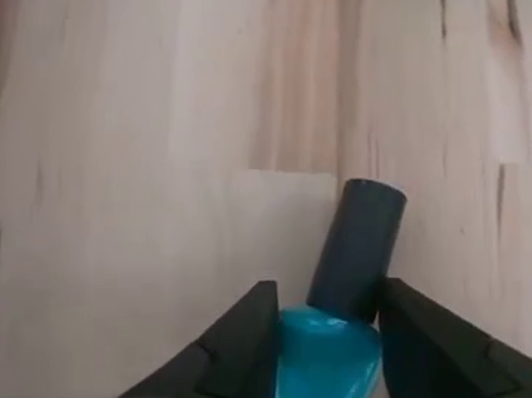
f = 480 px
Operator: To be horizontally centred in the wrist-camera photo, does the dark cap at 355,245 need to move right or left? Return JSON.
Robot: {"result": "left"}
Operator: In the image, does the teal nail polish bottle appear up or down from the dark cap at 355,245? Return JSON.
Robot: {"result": "down"}
